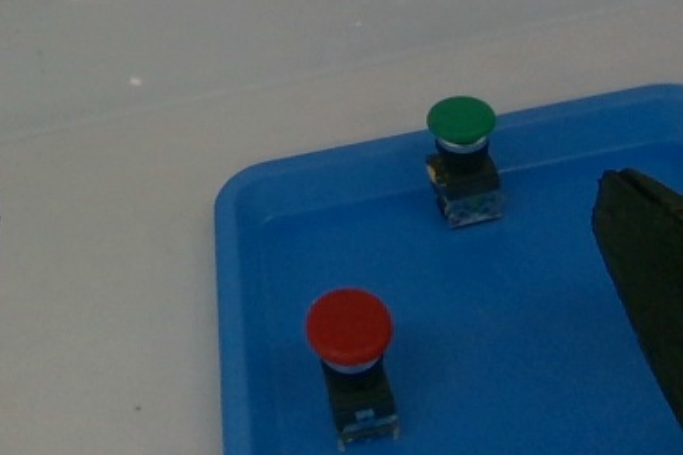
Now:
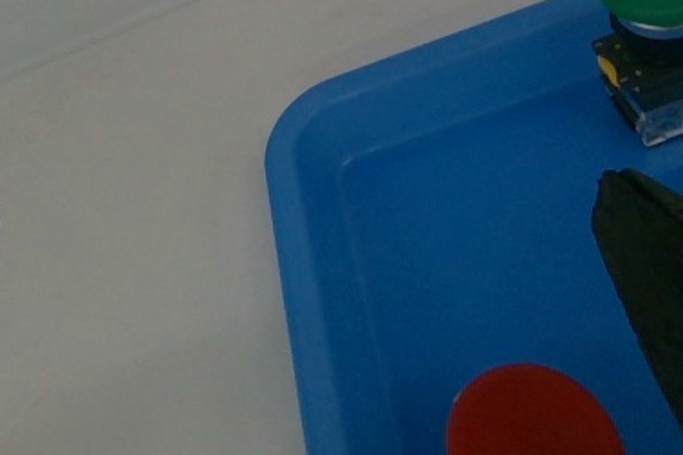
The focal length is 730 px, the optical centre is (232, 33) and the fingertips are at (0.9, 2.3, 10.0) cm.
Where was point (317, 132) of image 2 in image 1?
[251, 195]
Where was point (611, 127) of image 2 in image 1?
[432, 216]
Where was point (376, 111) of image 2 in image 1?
[291, 187]
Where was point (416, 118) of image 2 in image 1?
[315, 197]
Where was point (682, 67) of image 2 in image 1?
[470, 175]
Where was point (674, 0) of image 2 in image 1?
[465, 129]
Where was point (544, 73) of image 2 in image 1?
[397, 179]
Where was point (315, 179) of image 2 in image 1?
[247, 225]
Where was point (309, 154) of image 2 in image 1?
[245, 208]
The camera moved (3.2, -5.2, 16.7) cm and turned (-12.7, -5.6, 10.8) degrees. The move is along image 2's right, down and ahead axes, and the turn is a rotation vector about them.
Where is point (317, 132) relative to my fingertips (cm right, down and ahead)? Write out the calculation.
In image 1: (251, 195)
Lens distortion: small
Without the rotation = (251, 195) rotated by (12.7, 5.6, -10.8) degrees = (336, 19)
Shift in y = 19 - 132 = -113 px
Pixels from centre = 19 - 33 = -14 px
Depth = (focal length · move down - pixels from centre · move ahead) / shift = (730 · (-5.2) - (-14) · 16.7) / (-113) = (-3796 - (-233.8)) / (-113) = -3562.2 / (-113) = 31.5 cm
Right of the camera = (x - centre x) · depth / focal length = (317 - 232) · 31.5 / 730 = 3.7 cm
Down from the camera = (y - centre y) · depth / focal length = (132 - 33) · 31.5 / 730 = 4.3 cm
Offset = (right, down, depth) - fingertips = (3.7, 4.3, 31.5) - (0.9, 2.3, 10.0) = (2.8, 2.0, 21.5) cm
Between the fingers? no
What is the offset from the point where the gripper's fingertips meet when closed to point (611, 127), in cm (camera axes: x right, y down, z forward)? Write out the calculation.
In image 1: (432, 216)
Lens distortion: small
Without the rotation = (432, 216) rotated by (12.7, 5.6, -10.8) degrees = (521, 7)
Shift in y = 7 - 127 = -120 px
Pixels from centre = 7 - 33 = -26 px
Depth = (focal length · move down - pixels from centre · move ahead) / shift = (730 · (-5.2) - (-26) · 16.7) / (-120) = (-3796 - (-434.2)) / (-120) = -3361.8 / (-120) = 28.0 cm
Right of the camera = (x - centre x) · depth / focal length = (611 - 232) · 28.0 / 730 = 14.5 cm
Down from the camera = (y - centre y) · depth / focal length = (127 - 33) · 28.0 / 730 = 3.6 cm
Offset = (right, down, depth) - fingertips = (14.5, 3.6, 28.0) - (0.9, 2.3, 10.0) = (13.6, 1.3, 18.0) cm
Between the fingers? no
